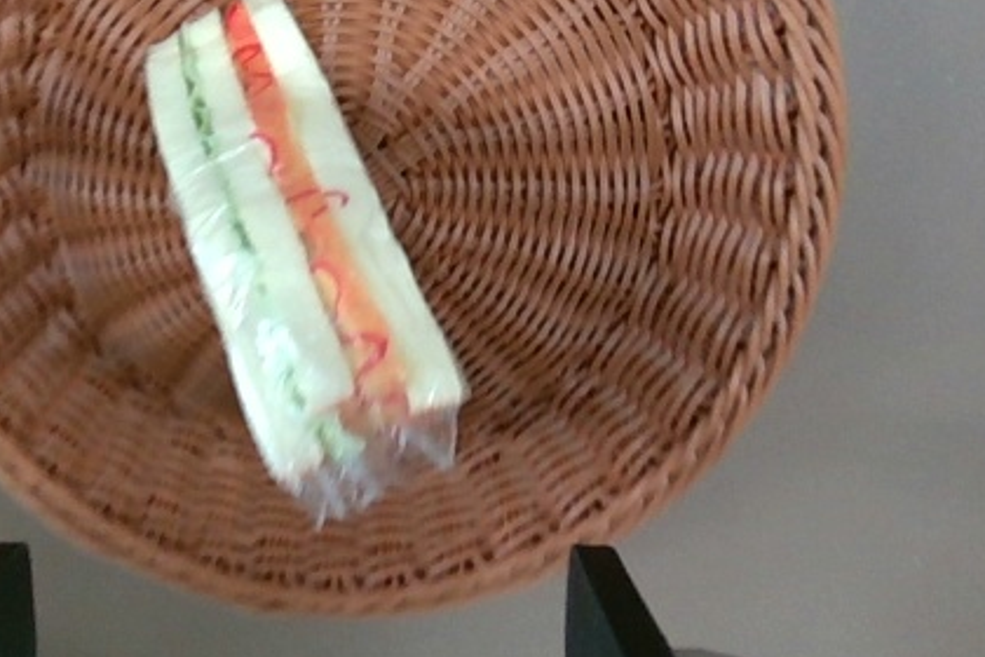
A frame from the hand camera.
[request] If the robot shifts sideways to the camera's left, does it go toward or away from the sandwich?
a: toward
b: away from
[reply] a: toward
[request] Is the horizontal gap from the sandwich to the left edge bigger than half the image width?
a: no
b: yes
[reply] a: no
